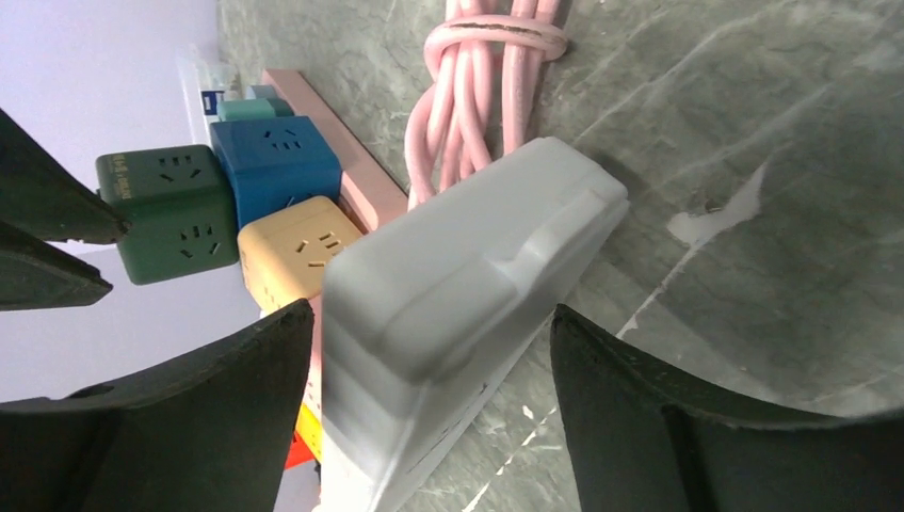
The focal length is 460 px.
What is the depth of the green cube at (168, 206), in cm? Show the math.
Actual size ~ 7.1 cm
Edge pixels: (156, 149), (184, 275)
Size in the image = sqrt((184 - 156)**2 + (275 - 149)**2) = 129 px
Distance = focal length * actual size / size in the image = 460 * 7.1 / 129 = 25.3 cm
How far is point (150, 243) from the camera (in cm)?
23.7
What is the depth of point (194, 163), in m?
0.253
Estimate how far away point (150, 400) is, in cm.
7.1
